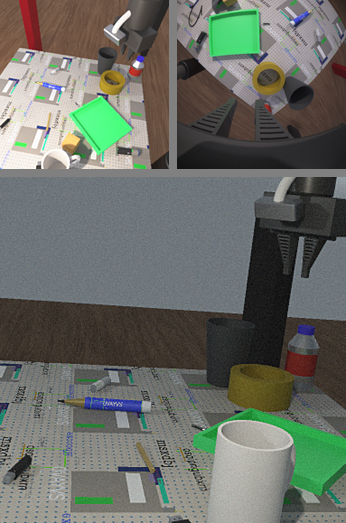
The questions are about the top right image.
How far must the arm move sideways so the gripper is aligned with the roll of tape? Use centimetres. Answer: Right 6.0 centimeters
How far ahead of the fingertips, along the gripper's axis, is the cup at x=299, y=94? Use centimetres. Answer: 17.0 centimeters
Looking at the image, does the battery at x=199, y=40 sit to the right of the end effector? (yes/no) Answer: No
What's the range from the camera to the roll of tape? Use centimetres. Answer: 30.2 centimeters
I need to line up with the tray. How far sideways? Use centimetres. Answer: Left 6.6 centimeters
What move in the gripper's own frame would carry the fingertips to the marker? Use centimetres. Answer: Right 16.1 centimeters, up 18.5 centimeters, forward 20.0 centimeters
